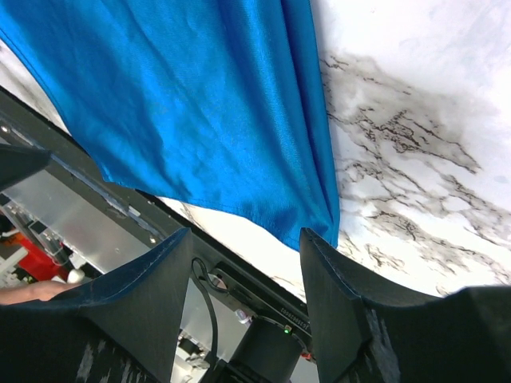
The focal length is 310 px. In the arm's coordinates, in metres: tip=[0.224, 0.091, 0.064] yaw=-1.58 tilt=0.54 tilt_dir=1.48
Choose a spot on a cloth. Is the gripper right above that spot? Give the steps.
Cloth: at (192, 99)
Spot straight below the gripper: (286, 178)
Offset right in the picture ~ -0.062 m
Offset up in the picture ~ 0.028 m
Picture right, in the arm's axes = (cos(yaw), sin(yaw)) = (cos(-1.58), sin(-1.58)) = (-0.009, -1.000)
Picture up, in the arm's axes = (-sin(yaw), cos(yaw)) = (1.000, -0.009)
Move = offset right * picture right + offset up * picture up = -0.062 * (-0.009, -1.000) + 0.028 * (1.000, -0.009) = (0.029, 0.062) m
Target = tip + move = (0.224, 0.091) + (0.029, 0.062) = (0.253, 0.153) m
Distance to move = sqrt(0.029**2 + 0.062**2) = 0.068 m
Lined up (within 0.02 m)? 0.068 >= 0.02, so no
